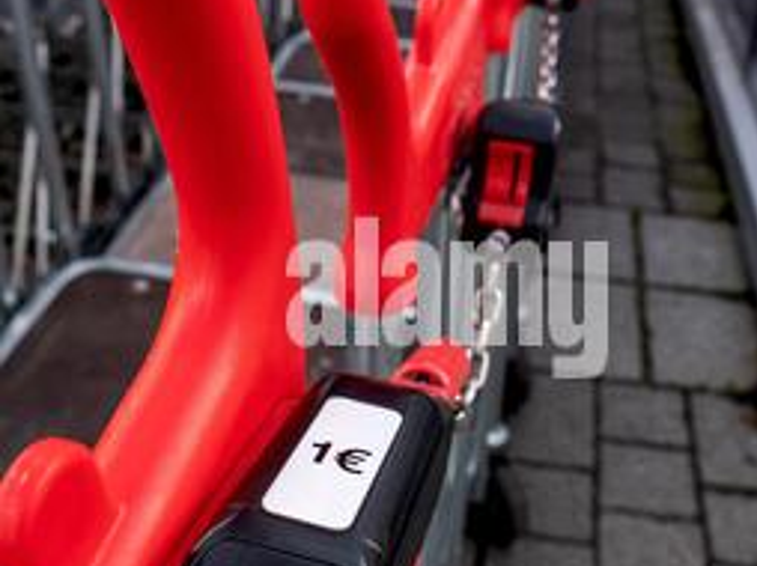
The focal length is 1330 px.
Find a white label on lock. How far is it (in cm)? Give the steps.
Location: (335, 463)
Endpoints: (293, 516), (379, 406)
Size in pixels = √((379 − 293)² + (516 − 406)²) = 140 px
True size ≈ 3.6 cm
Distance from the camera = focal length × true size ÷ size in pixels = 1330 × 3.6 ÷ 140 = 34.2 cm
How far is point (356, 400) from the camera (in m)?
0.366
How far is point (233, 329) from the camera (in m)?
0.363
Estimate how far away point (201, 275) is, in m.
0.365
